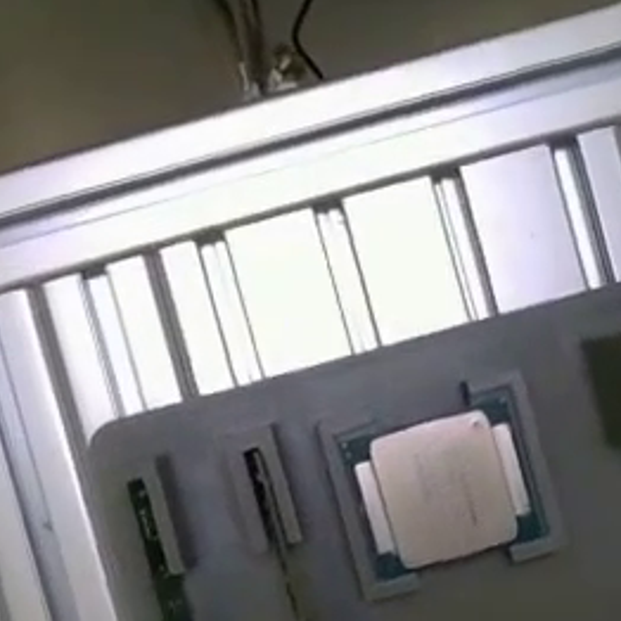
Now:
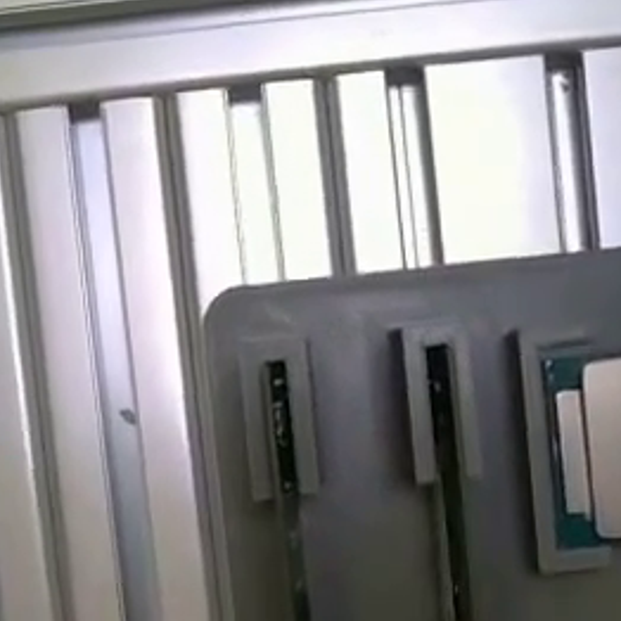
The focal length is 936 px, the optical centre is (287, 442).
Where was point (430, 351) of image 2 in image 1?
[246, 455]
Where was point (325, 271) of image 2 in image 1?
[176, 398]
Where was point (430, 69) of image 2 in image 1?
[228, 233]
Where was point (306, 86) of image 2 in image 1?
[138, 260]
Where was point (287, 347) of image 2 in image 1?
[144, 467]
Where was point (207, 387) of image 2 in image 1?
[102, 500]
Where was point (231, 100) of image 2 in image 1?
[84, 279]
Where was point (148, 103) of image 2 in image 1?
[21, 293]
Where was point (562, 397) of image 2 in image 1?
[359, 468]
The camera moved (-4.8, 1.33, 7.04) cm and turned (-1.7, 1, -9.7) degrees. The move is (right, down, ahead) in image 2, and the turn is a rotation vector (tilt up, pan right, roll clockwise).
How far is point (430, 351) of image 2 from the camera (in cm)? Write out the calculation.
In image 1: (246, 455)
Lens distortion: small
With the camera's turn undone = (246, 455) rotated by (1.7, -1, 9.7) degrees = (230, 419)
Disparity in x = 230 - 430 = -200 px
Pixels from centre = 230 - 287 = -57 px
Depth = (focal length × move right - pixels from centre × move ahead) / disparity = (936 × (-4.8) - (-57) × 7.04) / (-200) = (-4492.8 - (-401.28)) / (-200) = -4091.52 / (-200) = 20.5 cm
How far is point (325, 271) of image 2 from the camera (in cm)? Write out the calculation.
In image 1: (176, 398)
Lens distortion: small
With the camera's turn undone = (176, 398) rotated by (1.7, -1, 9.7) degrees = (171, 351)
Disparity in x = 171 - 325 = -154 px
Pixels from centre = 171 - 287 = -116 px
Depth = (focal length × move right - pixels from centre × move ahead) / disparity = (936 × (-4.8) - (-116) × 7.04) / (-154) = (-4492.8 - (-816.64)) / (-154) = -3676.16 / (-154) = 23.9 cm
